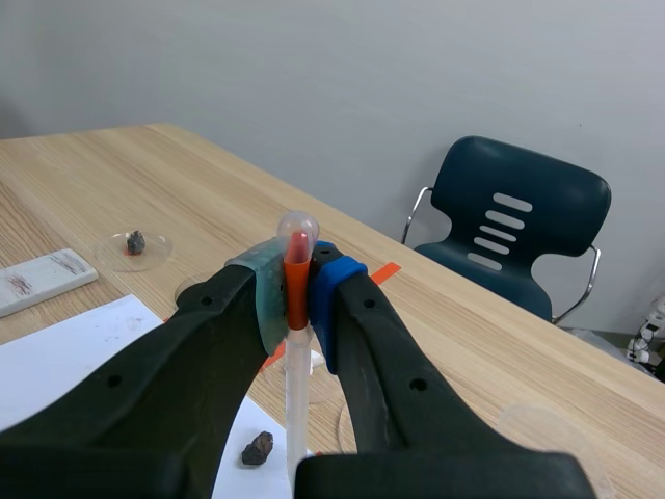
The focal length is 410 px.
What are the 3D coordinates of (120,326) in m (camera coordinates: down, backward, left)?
(0.084, -0.423, 0.230)

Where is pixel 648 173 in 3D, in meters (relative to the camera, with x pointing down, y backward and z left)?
(-0.213, -1.147, -0.887)

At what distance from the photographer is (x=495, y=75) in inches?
41.08

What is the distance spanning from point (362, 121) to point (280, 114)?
23.4 cm

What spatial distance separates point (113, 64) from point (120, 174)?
0.570 meters

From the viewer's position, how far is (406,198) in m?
1.257

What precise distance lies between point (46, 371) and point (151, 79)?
0.967 meters

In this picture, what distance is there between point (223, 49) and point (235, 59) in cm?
3.7

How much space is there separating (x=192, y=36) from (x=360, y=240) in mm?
764

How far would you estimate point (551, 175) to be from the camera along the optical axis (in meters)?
1.059

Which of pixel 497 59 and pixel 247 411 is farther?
pixel 497 59

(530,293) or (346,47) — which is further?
(530,293)

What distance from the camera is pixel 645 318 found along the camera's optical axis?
1594 millimetres

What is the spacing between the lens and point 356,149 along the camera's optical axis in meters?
1.198

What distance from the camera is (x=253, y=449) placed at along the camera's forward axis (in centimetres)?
32.8

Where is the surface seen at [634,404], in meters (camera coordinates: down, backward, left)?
(0.188, -0.479, -0.353)

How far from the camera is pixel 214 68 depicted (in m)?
1.082

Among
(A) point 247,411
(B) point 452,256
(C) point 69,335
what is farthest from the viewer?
(B) point 452,256

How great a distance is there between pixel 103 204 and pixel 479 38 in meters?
0.928

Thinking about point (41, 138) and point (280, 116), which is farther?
point (280, 116)

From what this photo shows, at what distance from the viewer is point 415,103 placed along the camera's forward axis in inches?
43.63

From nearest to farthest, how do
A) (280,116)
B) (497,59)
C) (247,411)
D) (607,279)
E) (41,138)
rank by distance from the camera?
(247,411)
(41,138)
(497,59)
(280,116)
(607,279)

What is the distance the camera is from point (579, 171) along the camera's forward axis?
103.6 centimetres
